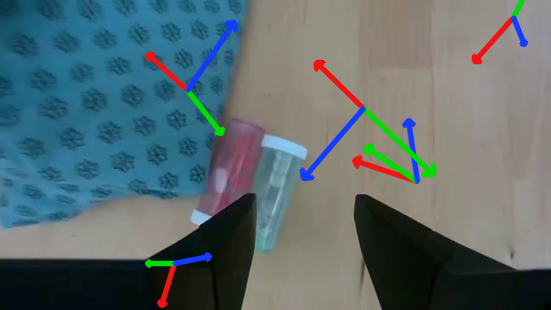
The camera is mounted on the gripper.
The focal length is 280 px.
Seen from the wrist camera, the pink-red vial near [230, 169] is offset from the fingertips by four centimetres left.
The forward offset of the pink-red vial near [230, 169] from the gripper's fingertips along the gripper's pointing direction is five centimetres.
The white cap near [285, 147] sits six centimetres from the gripper's fingertips.
